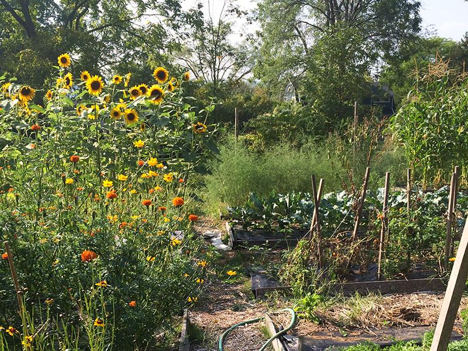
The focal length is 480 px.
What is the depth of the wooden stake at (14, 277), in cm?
177.1
